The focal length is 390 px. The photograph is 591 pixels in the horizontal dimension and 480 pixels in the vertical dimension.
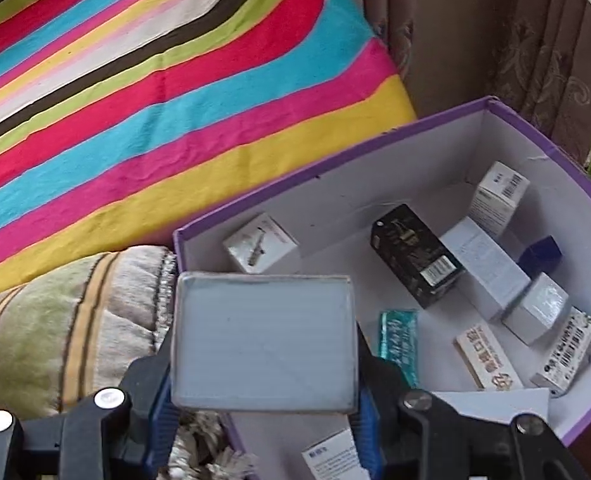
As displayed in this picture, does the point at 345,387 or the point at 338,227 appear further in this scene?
the point at 338,227

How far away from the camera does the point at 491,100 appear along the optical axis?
0.966 ft

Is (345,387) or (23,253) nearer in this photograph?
(345,387)

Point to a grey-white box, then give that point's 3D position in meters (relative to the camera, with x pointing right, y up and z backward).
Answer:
[263,342], at (-0.007, -0.023, -0.086)

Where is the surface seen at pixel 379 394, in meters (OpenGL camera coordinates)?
(0.019, -0.034, -0.081)

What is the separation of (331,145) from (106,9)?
0.48m

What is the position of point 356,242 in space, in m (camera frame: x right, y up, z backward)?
(0.058, -0.002, -0.367)

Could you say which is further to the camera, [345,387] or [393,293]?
[393,293]

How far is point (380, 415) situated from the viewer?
7.4 centimetres

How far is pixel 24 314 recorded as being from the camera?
17.7 cm

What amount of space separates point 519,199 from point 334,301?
274 millimetres

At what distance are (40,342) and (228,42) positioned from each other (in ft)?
1.22

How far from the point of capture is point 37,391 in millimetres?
134

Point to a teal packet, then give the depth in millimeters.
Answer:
[397, 342], 288 millimeters

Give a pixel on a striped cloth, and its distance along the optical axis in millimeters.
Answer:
[108,95], 381 millimeters

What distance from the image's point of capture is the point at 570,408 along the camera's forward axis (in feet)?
0.78

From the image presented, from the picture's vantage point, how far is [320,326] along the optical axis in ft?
0.29

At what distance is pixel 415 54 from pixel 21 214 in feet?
2.57

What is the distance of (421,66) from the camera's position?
2.571ft

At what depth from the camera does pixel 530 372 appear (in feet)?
0.92

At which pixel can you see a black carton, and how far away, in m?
(415, 254), 0.312 m
